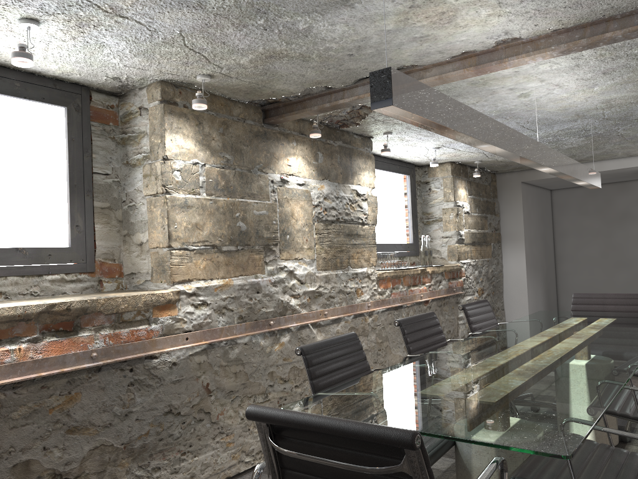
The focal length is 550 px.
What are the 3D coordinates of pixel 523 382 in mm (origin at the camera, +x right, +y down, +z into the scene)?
(756, 528, 2048)

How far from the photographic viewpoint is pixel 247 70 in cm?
275

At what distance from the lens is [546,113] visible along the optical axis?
3.91m

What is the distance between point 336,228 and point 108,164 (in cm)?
166

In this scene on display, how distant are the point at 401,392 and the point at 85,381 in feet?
4.50

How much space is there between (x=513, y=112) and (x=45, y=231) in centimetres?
304

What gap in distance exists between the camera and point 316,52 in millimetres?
2547

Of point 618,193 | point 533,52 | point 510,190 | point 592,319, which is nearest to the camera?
point 533,52

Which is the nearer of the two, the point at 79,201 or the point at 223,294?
the point at 79,201

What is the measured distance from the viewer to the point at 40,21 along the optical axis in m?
2.11

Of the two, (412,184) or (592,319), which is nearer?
(592,319)

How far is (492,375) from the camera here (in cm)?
218

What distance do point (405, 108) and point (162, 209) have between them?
5.22 feet

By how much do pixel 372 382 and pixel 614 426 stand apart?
79.5 inches

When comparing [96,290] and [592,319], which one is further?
[592,319]

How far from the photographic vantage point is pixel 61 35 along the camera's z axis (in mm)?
2241

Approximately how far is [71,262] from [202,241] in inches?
25.7

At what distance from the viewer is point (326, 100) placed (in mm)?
3201

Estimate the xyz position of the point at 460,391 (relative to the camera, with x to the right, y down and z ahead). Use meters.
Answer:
(0.50, 0.54, 1.94)

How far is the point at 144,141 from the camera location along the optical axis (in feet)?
9.55

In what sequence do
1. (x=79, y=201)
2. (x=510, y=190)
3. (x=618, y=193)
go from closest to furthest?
(x=79, y=201) < (x=510, y=190) < (x=618, y=193)

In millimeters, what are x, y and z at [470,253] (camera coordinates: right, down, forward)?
(1641, 152, 6001)

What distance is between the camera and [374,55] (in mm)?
2631
